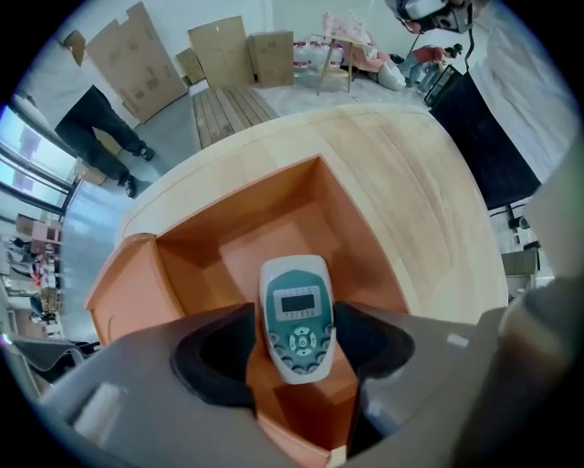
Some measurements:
1. Estimate depth: the open orange box @ (x=265, y=242). Measure in centimetres.
14.9 centimeters, roughly.
2. please estimate depth for the remote control
Measure in centimetres.
I'd estimate 8.9 centimeters.
